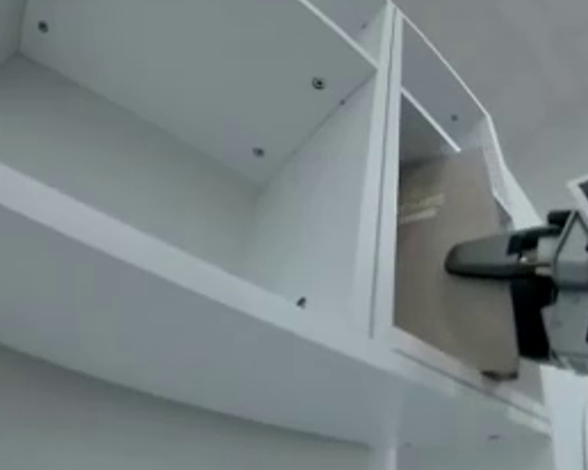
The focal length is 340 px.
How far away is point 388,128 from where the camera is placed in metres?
0.32

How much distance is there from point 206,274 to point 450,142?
38.7cm

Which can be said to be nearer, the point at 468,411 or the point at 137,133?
the point at 468,411

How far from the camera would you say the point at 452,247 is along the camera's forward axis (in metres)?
0.30

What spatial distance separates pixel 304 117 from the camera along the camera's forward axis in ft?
1.47

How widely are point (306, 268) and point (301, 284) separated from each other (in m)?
0.01

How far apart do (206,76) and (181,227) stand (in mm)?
185

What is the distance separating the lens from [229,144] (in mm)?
504

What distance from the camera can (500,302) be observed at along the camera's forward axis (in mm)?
249

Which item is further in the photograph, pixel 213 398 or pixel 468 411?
pixel 213 398

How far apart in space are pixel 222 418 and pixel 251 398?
108mm

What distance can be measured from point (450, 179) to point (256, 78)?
0.25 meters

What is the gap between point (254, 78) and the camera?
1.384 feet

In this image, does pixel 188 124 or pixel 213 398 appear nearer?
pixel 213 398

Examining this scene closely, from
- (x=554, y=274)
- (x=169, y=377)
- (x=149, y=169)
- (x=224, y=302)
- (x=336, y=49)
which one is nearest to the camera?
(x=224, y=302)

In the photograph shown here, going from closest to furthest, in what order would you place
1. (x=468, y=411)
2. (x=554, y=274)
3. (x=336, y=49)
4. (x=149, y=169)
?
(x=554, y=274) → (x=468, y=411) → (x=336, y=49) → (x=149, y=169)

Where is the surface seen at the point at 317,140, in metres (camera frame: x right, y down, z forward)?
(0.026, -0.114, 0.423)

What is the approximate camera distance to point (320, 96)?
1.379 feet

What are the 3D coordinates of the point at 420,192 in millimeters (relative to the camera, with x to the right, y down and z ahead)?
(147, -55, 397)

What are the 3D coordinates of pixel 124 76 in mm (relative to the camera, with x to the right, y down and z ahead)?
(-220, -209, 443)

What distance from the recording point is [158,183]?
1.516 feet

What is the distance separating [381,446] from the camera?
42.7 centimetres

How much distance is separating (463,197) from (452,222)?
3.3cm
